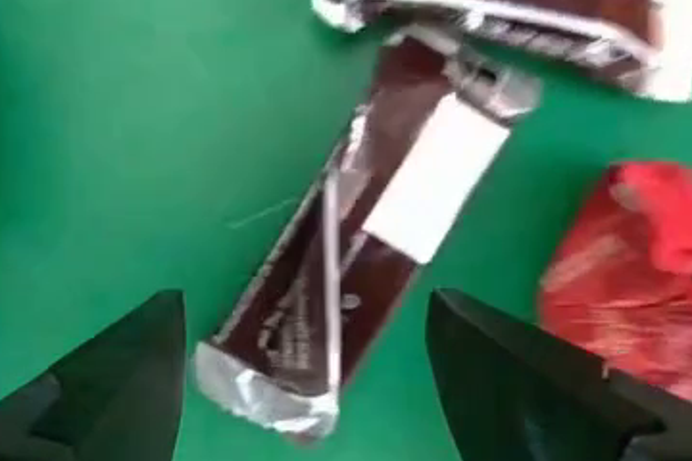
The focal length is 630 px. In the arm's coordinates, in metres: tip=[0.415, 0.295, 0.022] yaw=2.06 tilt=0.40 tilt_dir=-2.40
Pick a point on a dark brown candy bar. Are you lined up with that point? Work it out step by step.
Dark brown candy bar: at (354, 254)
Going straight down, the gripper lands at: (318, 308)
Error right in the picture ~ 0.007 m
Error up in the picture ~ 0.010 m
Picture right, in the arm's axes = (cos(yaw), sin(yaw)) = (cos(2.06), sin(2.06)) = (-0.470, 0.883)
Picture up, in the arm's axes = (-sin(yaw), cos(yaw)) = (-0.883, -0.470)
Move = error right * picture right + error up * picture up = 0.007 * (-0.470, 0.883) + 0.010 * (-0.883, -0.470) = (-0.012, 0.001) m
New position = tip + move = (0.415, 0.295) + (-0.012, 0.001) = (0.403, 0.296) m
Distance to move = sqrt((-0.012)**2 + 0.001**2) = 0.012 m
Lined up (within 0.02 m)? 0.012 < 0.02, so yes
